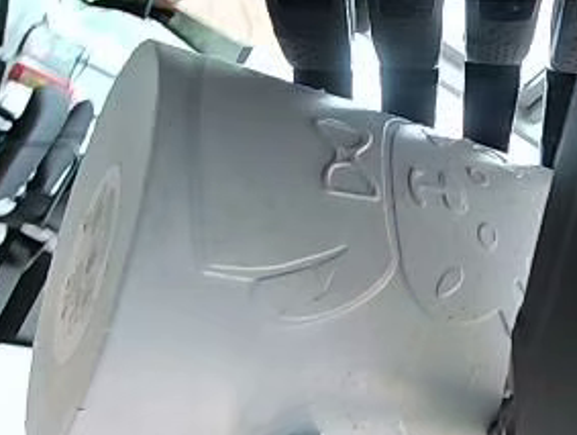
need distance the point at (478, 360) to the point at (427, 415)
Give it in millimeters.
12
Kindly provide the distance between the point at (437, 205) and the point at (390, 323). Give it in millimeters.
21
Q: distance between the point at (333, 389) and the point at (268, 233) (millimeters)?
25
